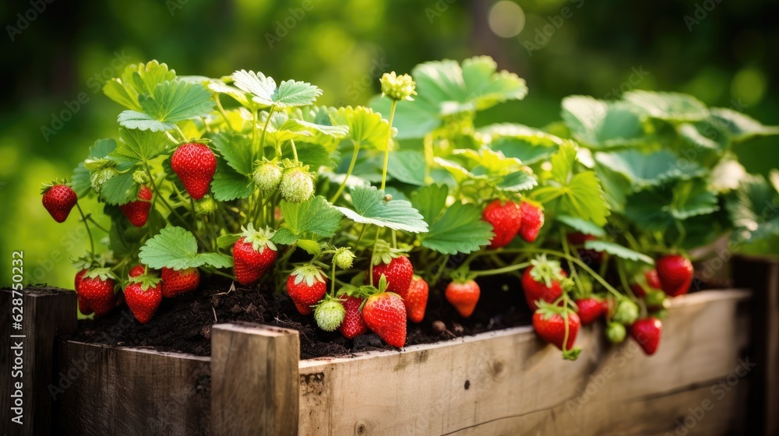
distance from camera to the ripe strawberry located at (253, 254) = 64 cm.
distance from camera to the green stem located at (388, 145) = 69 cm.
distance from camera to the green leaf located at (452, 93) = 91 cm.
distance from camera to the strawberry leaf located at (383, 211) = 66 cm.
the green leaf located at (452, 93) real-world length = 14 cm.
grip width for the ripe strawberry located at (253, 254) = 4 cm.
